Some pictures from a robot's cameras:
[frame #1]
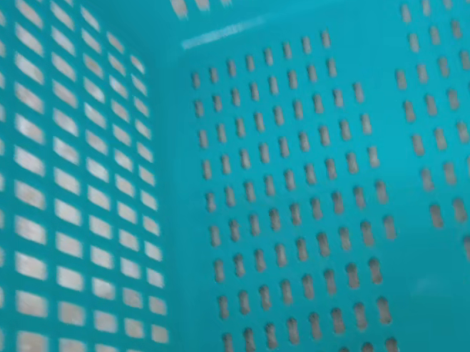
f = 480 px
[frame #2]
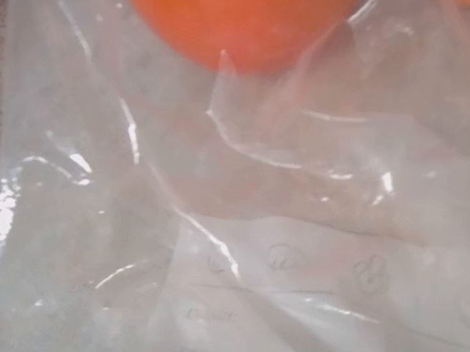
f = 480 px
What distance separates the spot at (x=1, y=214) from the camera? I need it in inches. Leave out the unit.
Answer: 8.4
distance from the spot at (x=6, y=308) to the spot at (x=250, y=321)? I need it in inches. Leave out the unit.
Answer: 4.3
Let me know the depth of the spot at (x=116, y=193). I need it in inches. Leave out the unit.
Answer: 7.3
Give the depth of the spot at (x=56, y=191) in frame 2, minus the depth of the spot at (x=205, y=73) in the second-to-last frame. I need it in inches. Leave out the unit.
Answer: -1.9
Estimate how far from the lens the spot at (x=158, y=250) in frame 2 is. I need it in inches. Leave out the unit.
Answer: 6.3
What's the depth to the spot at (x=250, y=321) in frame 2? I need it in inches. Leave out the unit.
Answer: 5.1
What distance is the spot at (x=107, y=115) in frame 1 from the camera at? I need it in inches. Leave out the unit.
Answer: 8.0
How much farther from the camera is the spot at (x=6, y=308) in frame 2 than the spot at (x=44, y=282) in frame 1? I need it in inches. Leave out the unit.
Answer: 1.8
